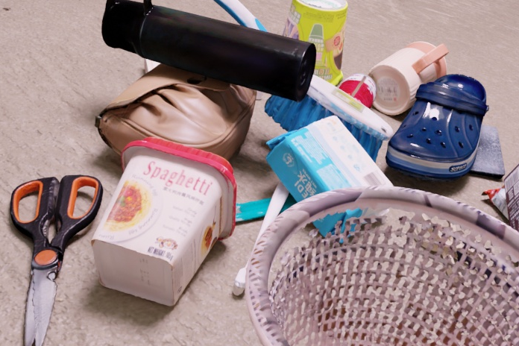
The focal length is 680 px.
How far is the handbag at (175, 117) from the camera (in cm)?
81.5
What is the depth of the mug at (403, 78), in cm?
100.0
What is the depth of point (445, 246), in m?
0.740
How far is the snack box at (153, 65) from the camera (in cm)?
96.3
